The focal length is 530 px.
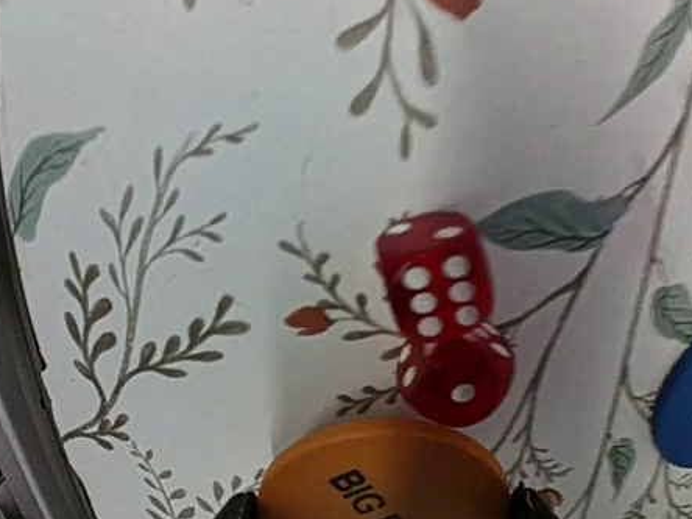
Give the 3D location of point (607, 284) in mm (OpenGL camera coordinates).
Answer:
(50, -5, -94)

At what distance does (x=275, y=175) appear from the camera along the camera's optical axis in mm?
85

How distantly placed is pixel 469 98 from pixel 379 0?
2.1cm

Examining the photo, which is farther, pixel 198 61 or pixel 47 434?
pixel 47 434

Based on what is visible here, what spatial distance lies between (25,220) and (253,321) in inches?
1.88

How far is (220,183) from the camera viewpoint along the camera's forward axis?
8.6 centimetres

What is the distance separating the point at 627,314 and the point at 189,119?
0.296ft

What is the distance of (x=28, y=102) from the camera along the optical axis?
0.259ft

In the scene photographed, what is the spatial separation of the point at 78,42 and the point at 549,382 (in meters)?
0.110

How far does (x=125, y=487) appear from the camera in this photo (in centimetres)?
11.4

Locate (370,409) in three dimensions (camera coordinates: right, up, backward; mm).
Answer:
(5, -30, -104)

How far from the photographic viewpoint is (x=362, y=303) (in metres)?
0.095

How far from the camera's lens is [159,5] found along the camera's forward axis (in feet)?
0.242

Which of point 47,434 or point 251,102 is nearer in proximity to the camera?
point 251,102

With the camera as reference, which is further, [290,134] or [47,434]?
[47,434]

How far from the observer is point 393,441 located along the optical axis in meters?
0.083

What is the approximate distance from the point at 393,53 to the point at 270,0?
0.021 m

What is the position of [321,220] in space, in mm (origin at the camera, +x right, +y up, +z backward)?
(-4, 6, -88)

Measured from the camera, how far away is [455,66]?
7.8 cm

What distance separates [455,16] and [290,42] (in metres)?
0.026

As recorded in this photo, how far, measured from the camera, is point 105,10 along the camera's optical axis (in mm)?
74
